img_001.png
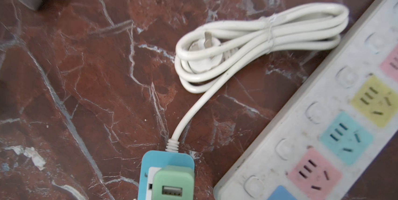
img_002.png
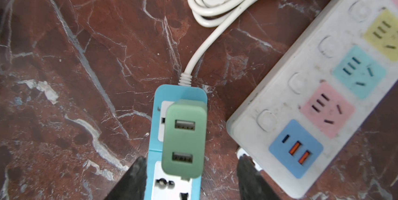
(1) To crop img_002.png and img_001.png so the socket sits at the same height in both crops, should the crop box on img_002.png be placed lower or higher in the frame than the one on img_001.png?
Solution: higher
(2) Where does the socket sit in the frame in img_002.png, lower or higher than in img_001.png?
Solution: higher
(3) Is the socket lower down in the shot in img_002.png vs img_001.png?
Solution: no
